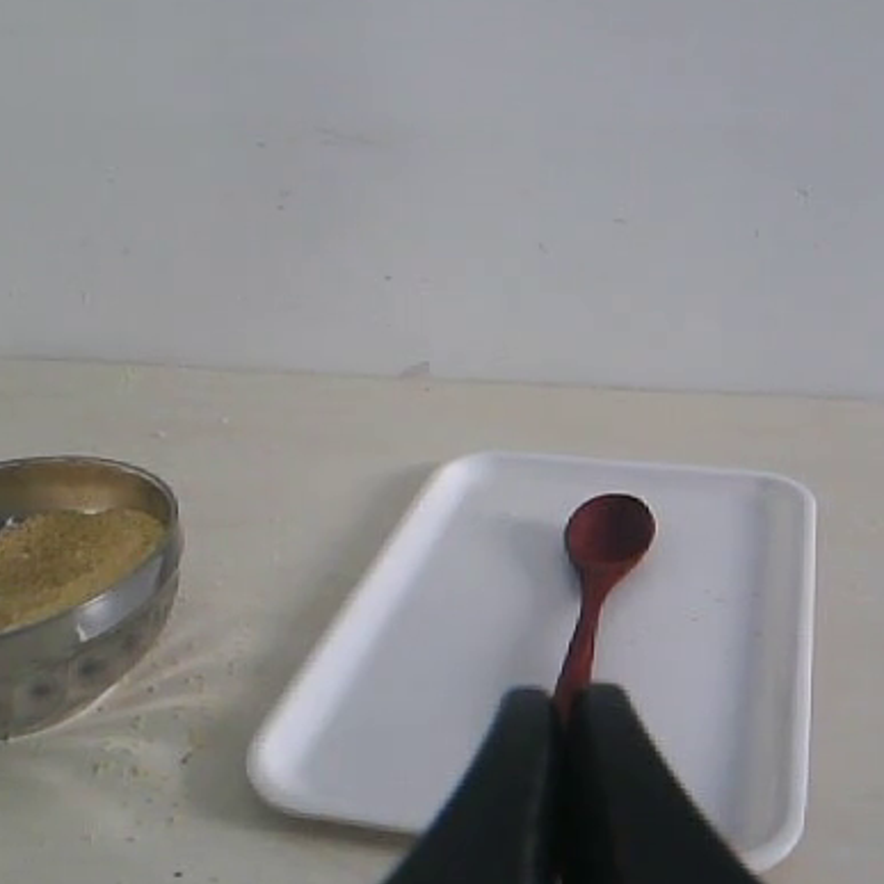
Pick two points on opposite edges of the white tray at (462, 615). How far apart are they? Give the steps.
Real size: about 19.7 cm
Edge pixels: (332, 626), (809, 676)
Apparent size = sqrt((809 - 332)^2 + (676 - 626)^2) = 480 px
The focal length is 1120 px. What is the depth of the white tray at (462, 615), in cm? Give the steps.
Depth = focal length * real size / apparent size = 1120 * 19.7 / 480 = 46.0 cm
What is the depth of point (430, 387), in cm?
71.5
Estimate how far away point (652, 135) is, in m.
0.62
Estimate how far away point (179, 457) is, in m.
0.63
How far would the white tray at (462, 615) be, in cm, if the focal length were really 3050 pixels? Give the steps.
Depth = focal length * real size / apparent size = 3050 * 19.7 / 480 = 125.2 cm
